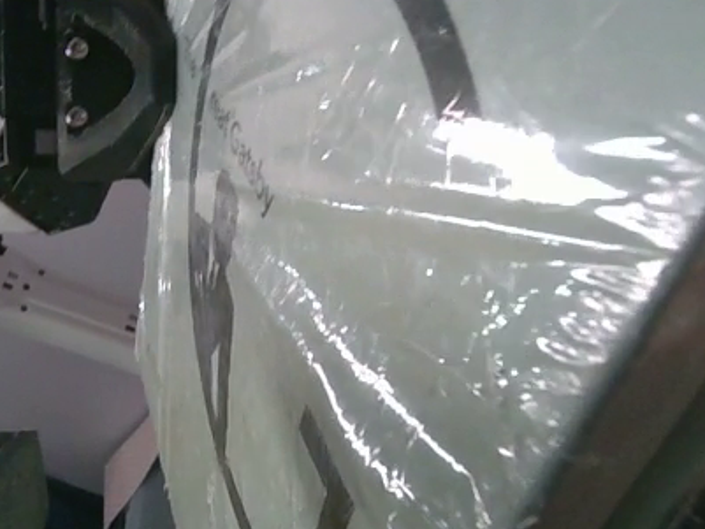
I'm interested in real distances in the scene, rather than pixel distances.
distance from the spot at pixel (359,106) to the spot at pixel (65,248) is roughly 84.6 centimetres
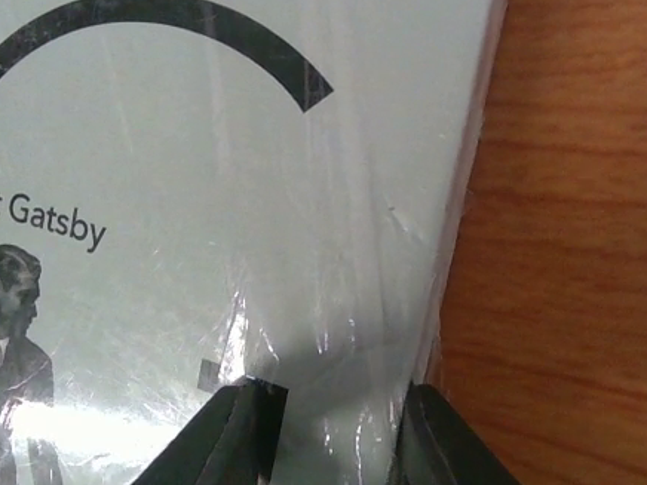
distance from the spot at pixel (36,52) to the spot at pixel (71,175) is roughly 2.5 centimetres
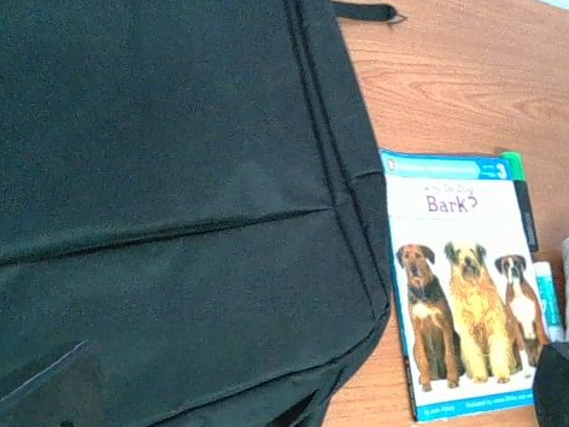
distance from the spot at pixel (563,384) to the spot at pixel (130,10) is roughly 32.2 centimetres
